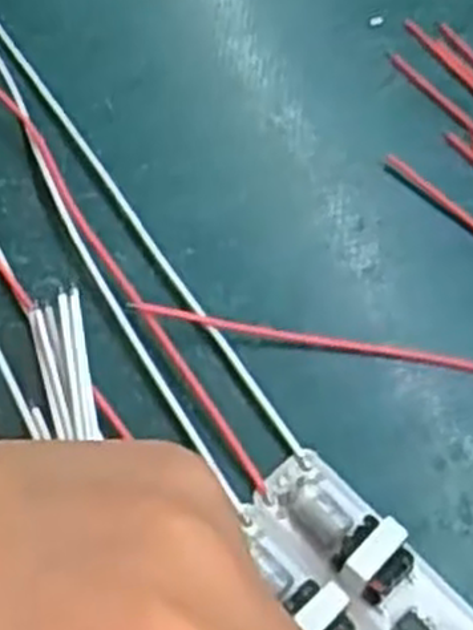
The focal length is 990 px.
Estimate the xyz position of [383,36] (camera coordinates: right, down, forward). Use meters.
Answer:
(0.035, -0.066, 0.232)

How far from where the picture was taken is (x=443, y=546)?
0.596ft

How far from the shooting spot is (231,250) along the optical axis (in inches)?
8.17

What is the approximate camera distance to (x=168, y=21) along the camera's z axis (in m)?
0.229

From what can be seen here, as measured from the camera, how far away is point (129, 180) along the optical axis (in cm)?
21.5

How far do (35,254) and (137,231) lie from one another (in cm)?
2.2

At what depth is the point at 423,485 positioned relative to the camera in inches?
7.34

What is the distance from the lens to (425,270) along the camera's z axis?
207 millimetres

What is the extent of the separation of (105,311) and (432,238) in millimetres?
70

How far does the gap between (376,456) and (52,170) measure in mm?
90

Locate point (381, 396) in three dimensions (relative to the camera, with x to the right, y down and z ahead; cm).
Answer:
(2.7, 1.5, 19.3)

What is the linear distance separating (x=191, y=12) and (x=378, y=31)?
44 millimetres

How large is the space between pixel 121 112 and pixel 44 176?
0.024 metres

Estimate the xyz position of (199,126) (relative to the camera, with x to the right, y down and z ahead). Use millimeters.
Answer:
(-8, -42, 220)

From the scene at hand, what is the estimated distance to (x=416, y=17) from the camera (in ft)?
0.766

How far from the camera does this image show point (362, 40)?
0.232 metres

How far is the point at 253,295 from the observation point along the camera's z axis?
203 mm
